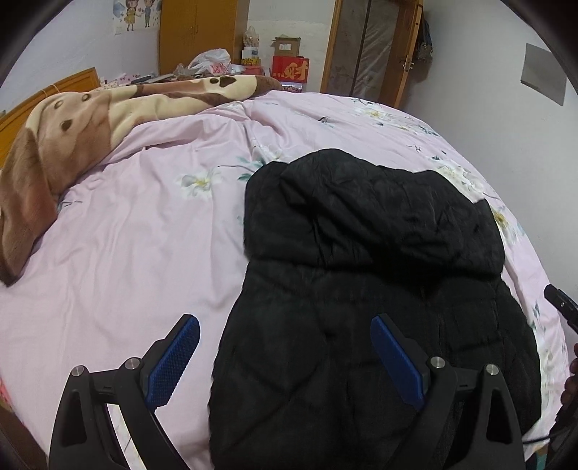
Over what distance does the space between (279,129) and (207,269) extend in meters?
0.461

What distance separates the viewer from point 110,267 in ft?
0.892

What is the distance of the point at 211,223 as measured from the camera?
0.334 metres

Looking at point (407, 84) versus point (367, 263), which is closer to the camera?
point (367, 263)

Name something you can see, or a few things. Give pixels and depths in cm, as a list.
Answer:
- black jacket [379,271]: 26.6 cm

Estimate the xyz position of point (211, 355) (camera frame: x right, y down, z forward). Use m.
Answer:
(-0.083, 0.112, 0.217)

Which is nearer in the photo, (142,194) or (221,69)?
(142,194)

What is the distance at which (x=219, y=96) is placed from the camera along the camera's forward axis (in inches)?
27.54

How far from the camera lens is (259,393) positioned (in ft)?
0.564

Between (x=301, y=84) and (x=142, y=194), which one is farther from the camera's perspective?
(x=301, y=84)

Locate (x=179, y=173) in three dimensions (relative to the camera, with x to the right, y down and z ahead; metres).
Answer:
(-0.223, -0.166, 0.407)

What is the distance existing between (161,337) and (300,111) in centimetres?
84.1

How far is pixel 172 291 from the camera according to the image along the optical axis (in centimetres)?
26.3

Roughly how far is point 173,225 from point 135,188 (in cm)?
17.1

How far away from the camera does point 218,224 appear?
0.326m

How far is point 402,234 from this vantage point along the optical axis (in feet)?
0.754

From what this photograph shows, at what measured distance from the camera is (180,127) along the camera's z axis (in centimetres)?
50.0

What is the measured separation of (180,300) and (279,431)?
193 millimetres
